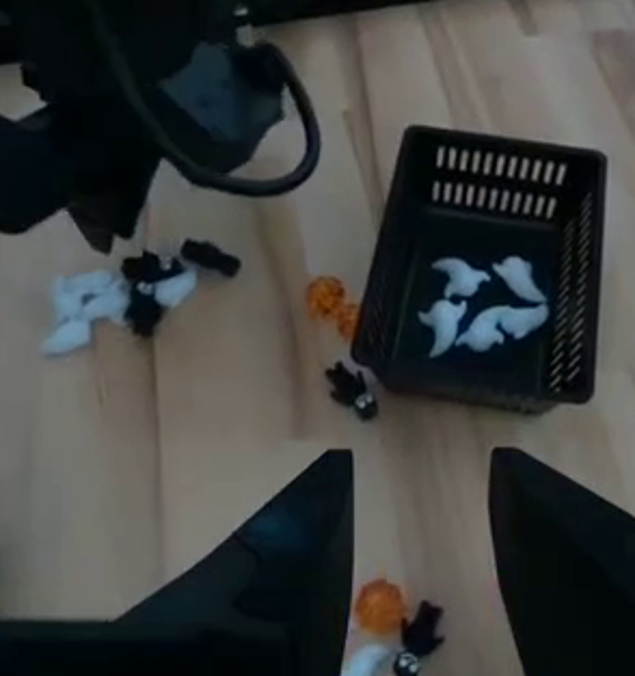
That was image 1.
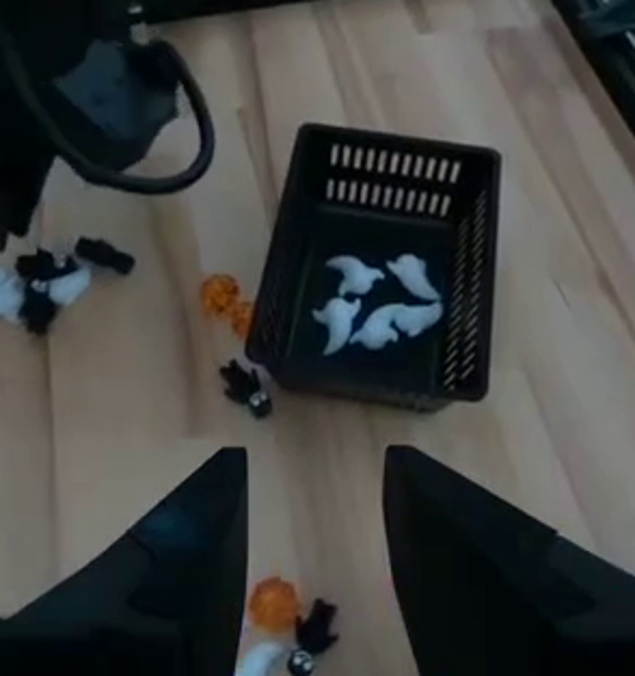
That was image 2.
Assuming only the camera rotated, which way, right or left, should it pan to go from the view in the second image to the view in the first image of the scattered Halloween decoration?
left

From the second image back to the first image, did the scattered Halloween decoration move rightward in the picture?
yes

